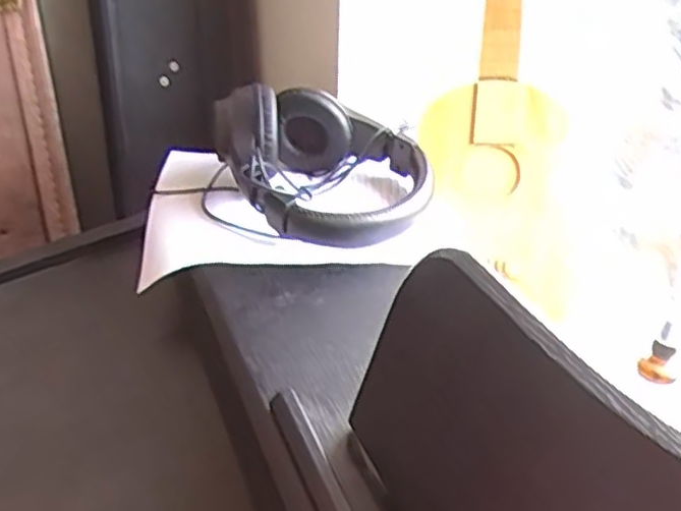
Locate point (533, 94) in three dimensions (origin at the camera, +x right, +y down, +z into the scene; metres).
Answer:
(0.185, -0.155, 0.684)

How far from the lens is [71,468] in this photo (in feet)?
1.70

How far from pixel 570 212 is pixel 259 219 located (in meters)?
0.31

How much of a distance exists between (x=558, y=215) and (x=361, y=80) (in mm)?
284

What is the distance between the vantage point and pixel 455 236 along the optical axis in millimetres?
698

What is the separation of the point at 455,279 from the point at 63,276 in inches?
18.28

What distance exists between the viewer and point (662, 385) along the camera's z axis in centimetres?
61.2

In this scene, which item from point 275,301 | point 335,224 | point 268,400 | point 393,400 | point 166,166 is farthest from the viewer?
point 166,166

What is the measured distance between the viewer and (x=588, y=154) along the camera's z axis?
0.69 meters

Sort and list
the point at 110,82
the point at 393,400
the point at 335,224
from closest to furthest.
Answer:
the point at 393,400 < the point at 335,224 < the point at 110,82

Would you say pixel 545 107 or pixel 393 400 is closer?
pixel 393 400

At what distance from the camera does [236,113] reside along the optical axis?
2.076 ft

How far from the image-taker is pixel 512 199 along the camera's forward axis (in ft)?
2.27

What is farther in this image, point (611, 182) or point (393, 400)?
point (611, 182)

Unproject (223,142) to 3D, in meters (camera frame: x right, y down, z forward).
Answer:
(-0.100, -0.097, 0.621)

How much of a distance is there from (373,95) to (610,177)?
0.30 meters

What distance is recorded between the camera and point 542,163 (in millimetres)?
689

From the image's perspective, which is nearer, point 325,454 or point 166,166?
point 325,454

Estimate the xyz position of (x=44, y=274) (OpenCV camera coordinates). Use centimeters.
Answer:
(-27.1, 1.7, 67.4)

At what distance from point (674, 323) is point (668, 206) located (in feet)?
0.58

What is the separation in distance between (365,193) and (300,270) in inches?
6.24

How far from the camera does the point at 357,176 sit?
681 millimetres

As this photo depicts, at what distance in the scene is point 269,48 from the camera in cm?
119.2
